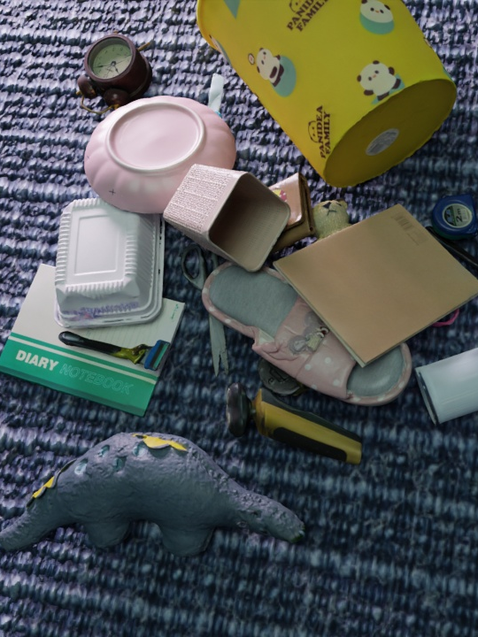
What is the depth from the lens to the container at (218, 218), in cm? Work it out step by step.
Opposite edges: (179, 185), (277, 241)
Real size across the line of sight ~ 13.0 cm
Apparent size = sqrt((277 - 179)**2 + (241 - 185)**2) = 113 px
Focal length ~ 810 px
Depth = focal length * real size / apparent size = 810 * 13.0 / 113 = 93.2 cm
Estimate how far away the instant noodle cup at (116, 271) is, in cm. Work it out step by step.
Opposite edges: (99, 197), (99, 327)
Real size across the line of sight ~ 16.0 cm
Apparent size = 327 - 197 = 130 px
Depth = focal length * real size / apparent size = 810 * 16.0 / 130 = 99.7 cm
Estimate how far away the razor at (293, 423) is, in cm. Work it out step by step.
Opposite edges: (226, 408), (360, 440)
Real size across the line of sight ~ 15.4 cm
Apparent size = sqrt((360 - 226)**2 + (440 - 408)**2) = 138 px
Depth = focal length * real size / apparent size = 810 * 15.4 / 138 = 90.4 cm
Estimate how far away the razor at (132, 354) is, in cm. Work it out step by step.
Opposite edges: (58, 338), (169, 348)
Real size across the line of sight ~ 13.4 cm
Apparent size = sqrt((169 - 58)**2 + (348 - 338)**2) = 111 px
Depth = focal length * real size / apparent size = 810 * 13.4 / 111 = 97.8 cm
